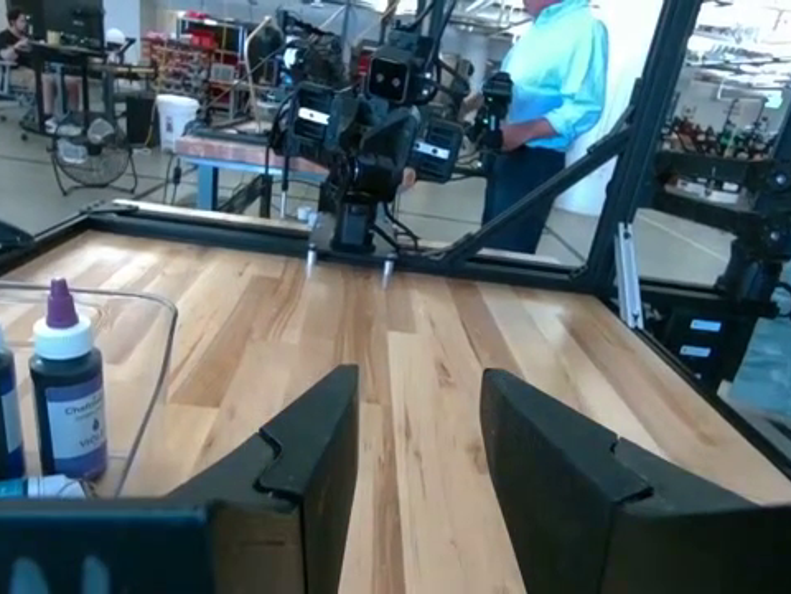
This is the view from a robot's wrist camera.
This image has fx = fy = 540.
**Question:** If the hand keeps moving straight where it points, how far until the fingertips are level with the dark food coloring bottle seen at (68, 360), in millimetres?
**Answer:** Approximately 157 mm.

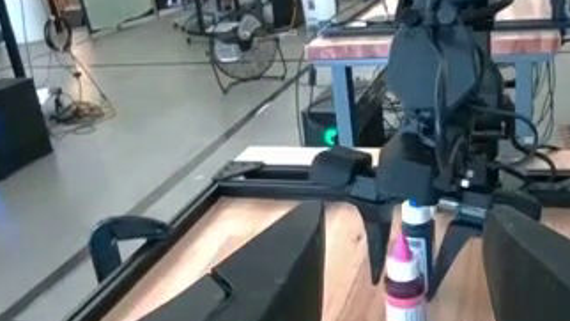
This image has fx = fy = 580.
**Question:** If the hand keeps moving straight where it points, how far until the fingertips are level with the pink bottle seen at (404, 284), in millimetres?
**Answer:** Approximately 314 mm.

